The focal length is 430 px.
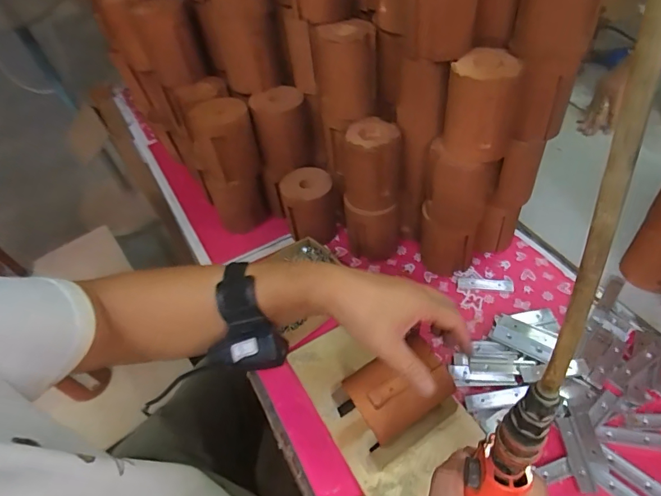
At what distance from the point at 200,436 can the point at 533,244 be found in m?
0.58

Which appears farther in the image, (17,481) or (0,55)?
(0,55)

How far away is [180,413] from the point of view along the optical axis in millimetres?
671

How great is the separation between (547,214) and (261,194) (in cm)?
46.4

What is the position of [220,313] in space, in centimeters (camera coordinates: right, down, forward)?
(-10.0, 6.1, 41.1)

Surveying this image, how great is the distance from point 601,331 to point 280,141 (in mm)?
511

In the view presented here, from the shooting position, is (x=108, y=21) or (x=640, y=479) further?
(x=108, y=21)

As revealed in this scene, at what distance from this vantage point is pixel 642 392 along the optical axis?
0.46 metres

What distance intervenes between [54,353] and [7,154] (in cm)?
244.0

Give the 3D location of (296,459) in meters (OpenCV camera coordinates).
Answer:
(-0.036, 0.236, 0.479)

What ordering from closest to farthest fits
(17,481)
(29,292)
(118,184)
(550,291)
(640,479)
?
(17,481) < (29,292) < (640,479) < (550,291) < (118,184)

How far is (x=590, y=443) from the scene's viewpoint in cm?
43.3

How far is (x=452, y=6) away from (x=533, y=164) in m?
0.21

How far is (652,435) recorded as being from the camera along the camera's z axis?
43.3cm

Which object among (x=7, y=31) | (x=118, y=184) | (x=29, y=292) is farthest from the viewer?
(x=118, y=184)

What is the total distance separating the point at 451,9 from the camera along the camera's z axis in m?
0.44

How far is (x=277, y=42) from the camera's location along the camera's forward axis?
0.62 m

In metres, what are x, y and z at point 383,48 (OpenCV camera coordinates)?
(0.069, -0.249, 0.543)

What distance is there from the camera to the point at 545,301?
56.8cm

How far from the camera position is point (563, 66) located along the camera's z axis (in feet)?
1.44

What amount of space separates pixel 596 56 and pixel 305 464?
3.395 feet

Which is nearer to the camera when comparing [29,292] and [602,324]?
[29,292]

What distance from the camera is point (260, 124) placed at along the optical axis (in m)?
0.63
